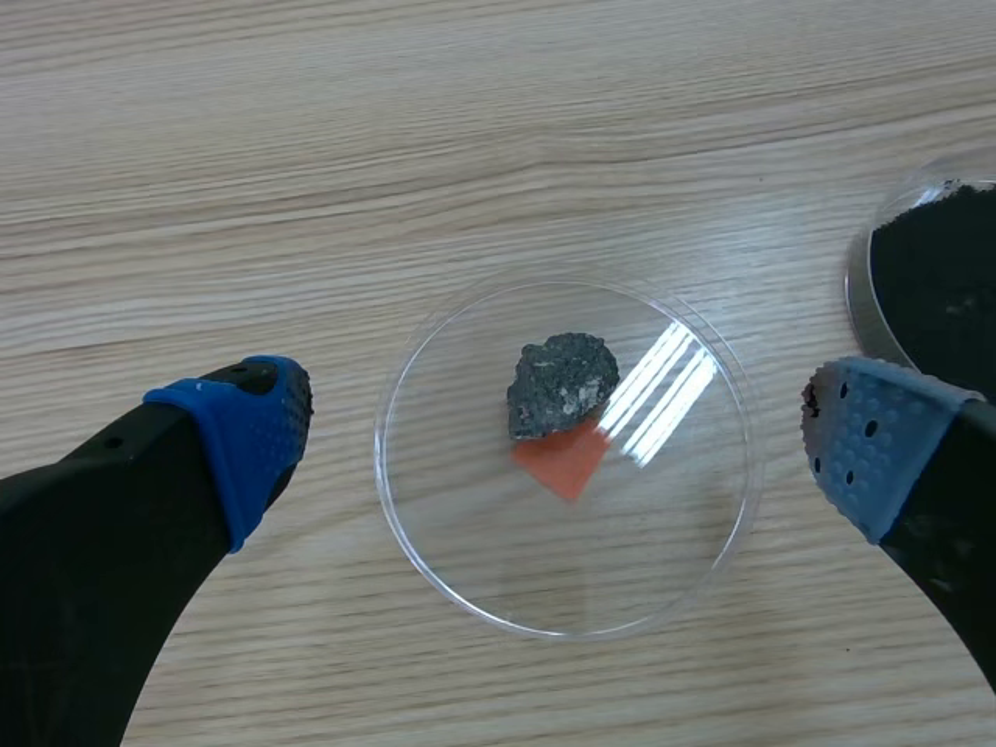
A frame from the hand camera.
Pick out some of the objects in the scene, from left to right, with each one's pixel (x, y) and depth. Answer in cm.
1. dark grey rock: [557, 383]; 13.4 cm
2. orange paper piece: [562, 462]; 15.0 cm
3. clear petri dish: [676, 492]; 14.7 cm
4. black powder: [932, 265]; 16.4 cm
5. clear petri dish: [939, 179]; 17.7 cm

